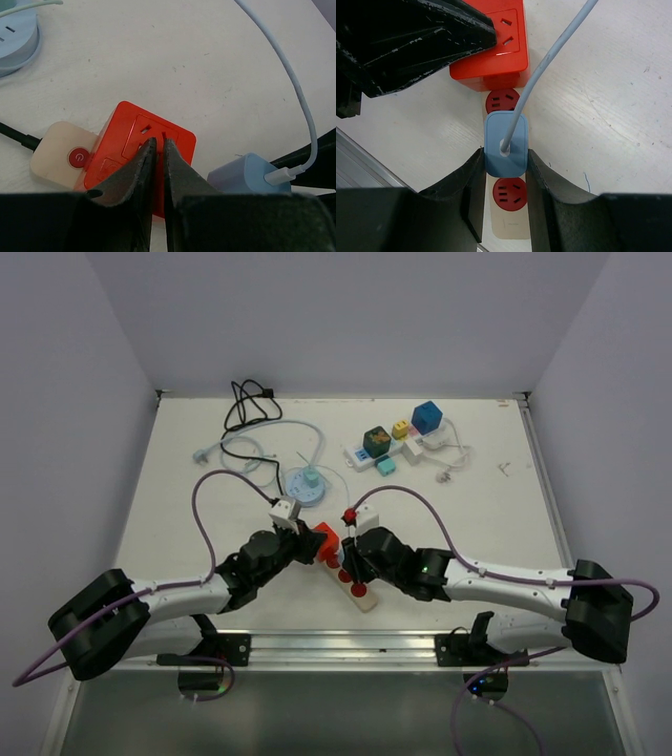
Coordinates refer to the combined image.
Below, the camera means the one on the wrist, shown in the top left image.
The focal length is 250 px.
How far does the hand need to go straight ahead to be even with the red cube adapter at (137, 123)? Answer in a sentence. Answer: Ignoring sideways offset, the red cube adapter at (137, 123) is ahead of the fingertips along the gripper's axis by 14 mm.
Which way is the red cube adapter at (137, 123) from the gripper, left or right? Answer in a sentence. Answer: Compared with the jaws, the red cube adapter at (137, 123) is off to the left.
